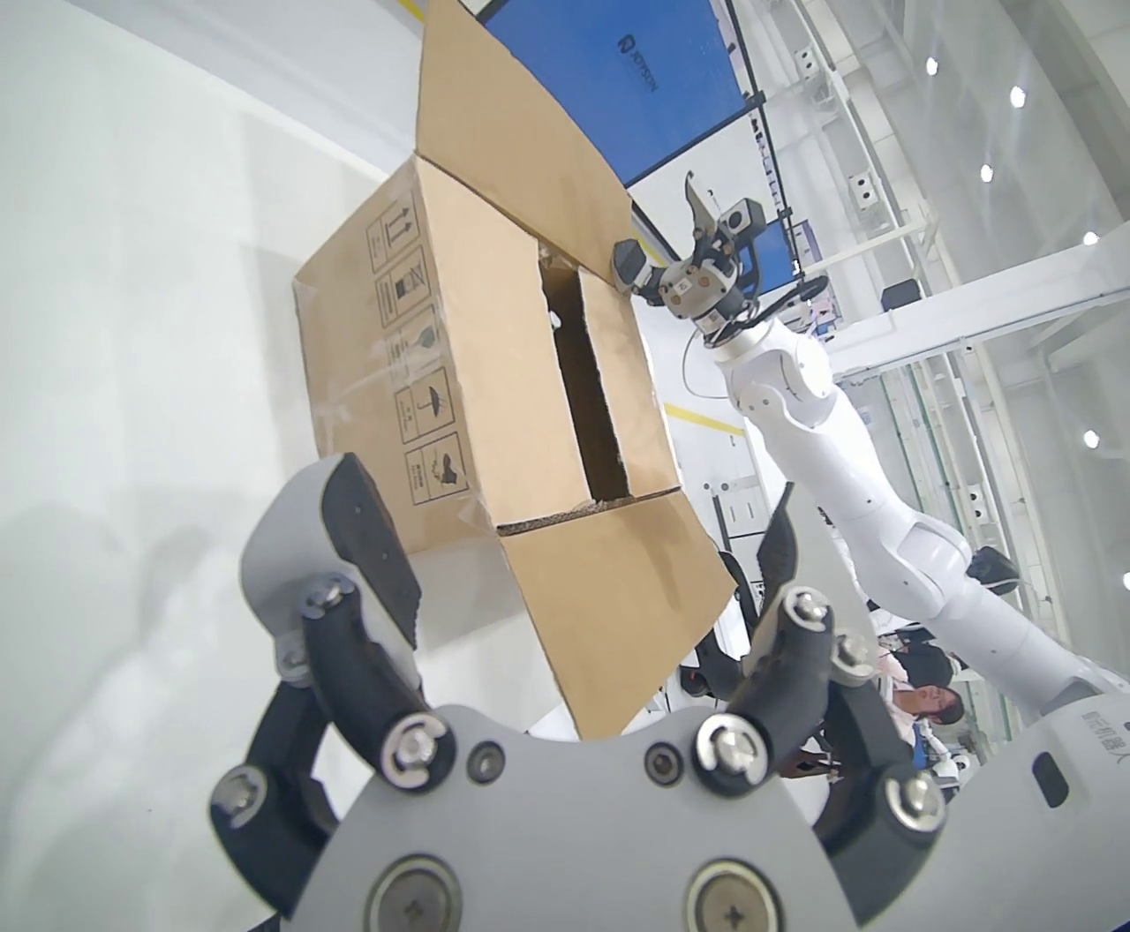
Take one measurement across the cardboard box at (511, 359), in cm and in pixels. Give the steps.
True span ≈ 43.0 cm
Opposite edges: (369, 199), (725, 601)
Apparent span = √((725 - 369)² + (601 - 199)²) = 537 px
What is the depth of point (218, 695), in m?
0.230
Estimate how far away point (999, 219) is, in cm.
423.9
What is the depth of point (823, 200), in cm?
508.9
